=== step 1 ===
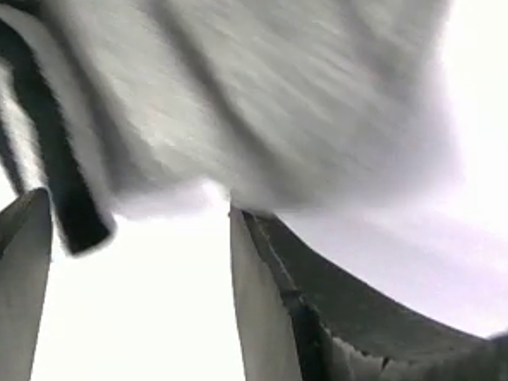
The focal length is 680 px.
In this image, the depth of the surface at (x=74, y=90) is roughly 156 mm.
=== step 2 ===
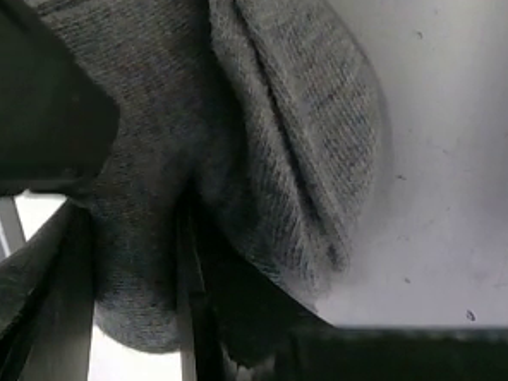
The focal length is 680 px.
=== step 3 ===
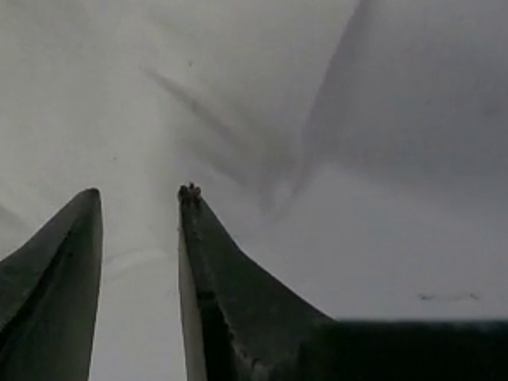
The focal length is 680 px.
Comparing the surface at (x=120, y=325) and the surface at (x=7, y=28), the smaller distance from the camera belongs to the surface at (x=7, y=28).
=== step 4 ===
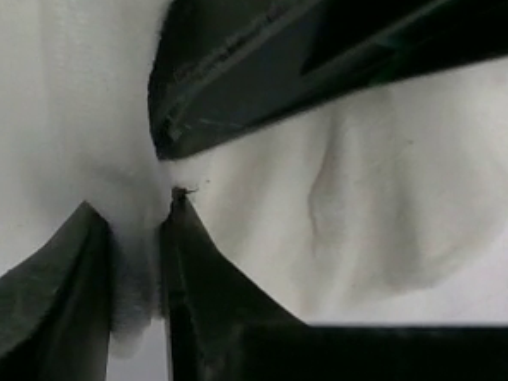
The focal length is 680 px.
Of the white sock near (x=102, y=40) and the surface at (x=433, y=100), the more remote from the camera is the surface at (x=433, y=100).
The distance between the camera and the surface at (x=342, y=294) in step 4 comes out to 181 mm.
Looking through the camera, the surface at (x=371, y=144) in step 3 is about 191 mm away.
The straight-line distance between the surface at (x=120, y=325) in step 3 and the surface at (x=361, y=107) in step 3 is 112 mm.
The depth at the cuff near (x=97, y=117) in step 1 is 160 mm.
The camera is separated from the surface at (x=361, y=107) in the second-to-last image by 184 mm.
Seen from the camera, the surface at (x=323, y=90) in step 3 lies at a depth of 181 mm.
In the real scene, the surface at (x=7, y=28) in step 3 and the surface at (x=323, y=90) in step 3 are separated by 86 mm, point to point.
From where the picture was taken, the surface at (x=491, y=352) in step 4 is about 36 mm away.
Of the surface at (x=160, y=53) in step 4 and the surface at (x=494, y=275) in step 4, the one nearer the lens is the surface at (x=160, y=53) in step 4.
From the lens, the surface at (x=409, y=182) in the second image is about 131 mm away.
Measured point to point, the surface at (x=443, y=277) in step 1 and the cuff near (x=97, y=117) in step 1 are 85 mm apart.
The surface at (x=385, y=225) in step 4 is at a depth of 175 mm.
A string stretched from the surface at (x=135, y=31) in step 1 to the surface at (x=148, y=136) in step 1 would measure 25 mm.
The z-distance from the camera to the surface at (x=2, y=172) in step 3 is 195 mm.
